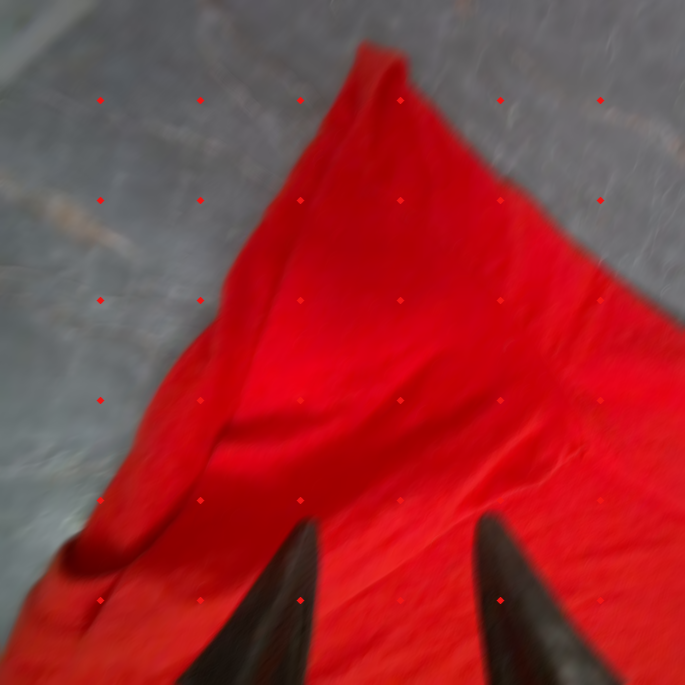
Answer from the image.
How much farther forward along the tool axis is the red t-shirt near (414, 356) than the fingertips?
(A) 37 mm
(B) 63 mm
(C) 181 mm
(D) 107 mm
D
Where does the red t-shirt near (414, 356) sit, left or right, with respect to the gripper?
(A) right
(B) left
A
